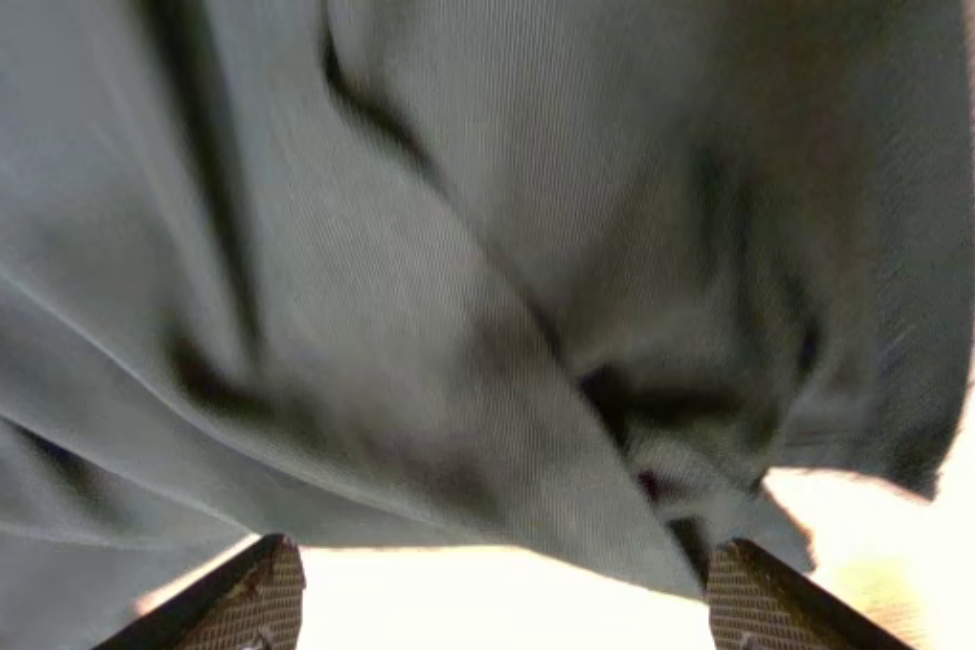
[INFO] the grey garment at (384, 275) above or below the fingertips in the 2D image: above
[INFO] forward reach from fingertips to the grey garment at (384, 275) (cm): 7.1
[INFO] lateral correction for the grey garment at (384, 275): left
